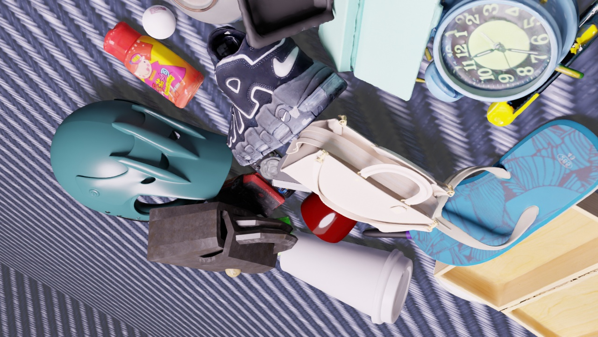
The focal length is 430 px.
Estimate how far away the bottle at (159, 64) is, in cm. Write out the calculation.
Edge pixels: (109, 30), (195, 94)
Real size parallel to the image plane ≈ 14.8 cm
Size in the image = √((195 - 109)² + (94 - 30)²) = 107 px
Depth = focal length × real size / size in the image = 430 × 14.8 / 107 = 59.5 cm
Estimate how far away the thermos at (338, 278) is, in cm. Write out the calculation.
Edge pixels: (293, 232), (406, 297)
Real size parallel to the image plane ≈ 23.6 cm
Size in the image = √((406 - 293)² + (297 - 232)²) = 130 px
Depth = focal length × real size / size in the image = 430 × 23.6 / 130 = 78.1 cm
